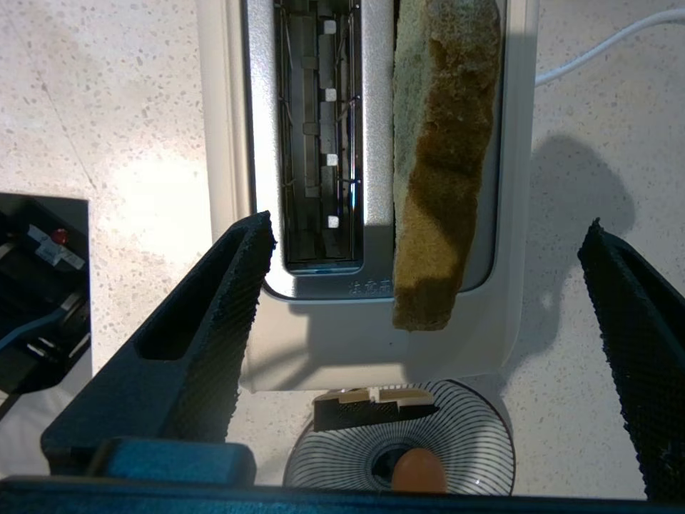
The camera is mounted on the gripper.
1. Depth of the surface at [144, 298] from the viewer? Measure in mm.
~332 mm
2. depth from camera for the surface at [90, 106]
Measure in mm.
~299 mm
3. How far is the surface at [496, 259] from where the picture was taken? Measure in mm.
~186 mm
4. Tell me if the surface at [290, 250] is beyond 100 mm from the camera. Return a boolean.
true
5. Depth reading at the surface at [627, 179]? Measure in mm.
~355 mm
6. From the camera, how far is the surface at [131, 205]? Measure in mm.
~315 mm
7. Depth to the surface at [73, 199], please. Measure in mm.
~312 mm
